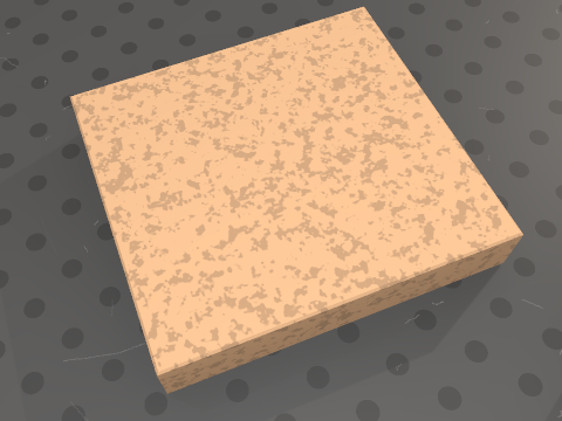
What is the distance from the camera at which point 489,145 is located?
253 mm

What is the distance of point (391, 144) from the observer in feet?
0.740

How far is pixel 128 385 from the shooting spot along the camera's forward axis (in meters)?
0.203

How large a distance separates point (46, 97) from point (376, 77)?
5.49 inches

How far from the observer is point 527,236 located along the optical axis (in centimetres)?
23.3

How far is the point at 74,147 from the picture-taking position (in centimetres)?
25.2

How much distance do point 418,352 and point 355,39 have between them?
124 millimetres

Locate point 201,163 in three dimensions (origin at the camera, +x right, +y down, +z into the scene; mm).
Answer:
(-28, -17, 221)

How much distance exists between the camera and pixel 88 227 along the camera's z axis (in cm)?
23.3

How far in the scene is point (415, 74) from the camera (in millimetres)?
272

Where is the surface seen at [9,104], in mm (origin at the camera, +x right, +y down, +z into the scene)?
(-116, -45, 263)

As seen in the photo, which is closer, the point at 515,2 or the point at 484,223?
the point at 484,223

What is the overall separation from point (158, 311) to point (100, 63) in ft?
0.440

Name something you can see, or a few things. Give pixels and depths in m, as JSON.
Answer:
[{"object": "box", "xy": [282, 193], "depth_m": 0.215}]

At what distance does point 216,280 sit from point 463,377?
8.6 cm

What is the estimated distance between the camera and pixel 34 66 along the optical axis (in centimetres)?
27.4

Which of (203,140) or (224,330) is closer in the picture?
(224,330)
